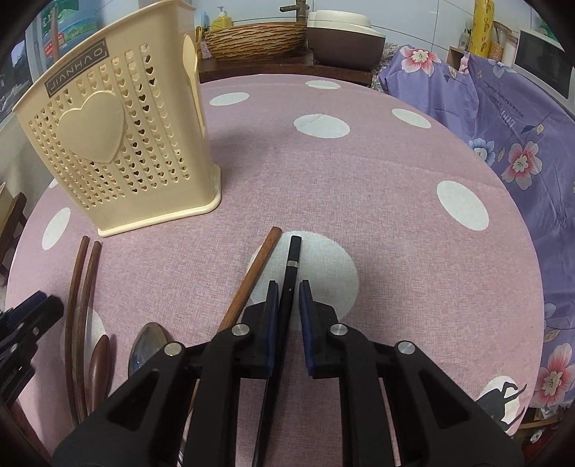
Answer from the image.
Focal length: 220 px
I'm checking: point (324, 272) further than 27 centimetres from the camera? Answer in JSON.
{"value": false}
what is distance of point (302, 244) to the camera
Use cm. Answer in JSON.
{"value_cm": 15.0}
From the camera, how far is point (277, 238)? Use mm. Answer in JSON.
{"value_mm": 149}
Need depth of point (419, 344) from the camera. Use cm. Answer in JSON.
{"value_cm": 10.5}
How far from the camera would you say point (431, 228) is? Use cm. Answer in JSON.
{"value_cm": 15.6}
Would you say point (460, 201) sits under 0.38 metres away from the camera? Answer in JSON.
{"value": true}
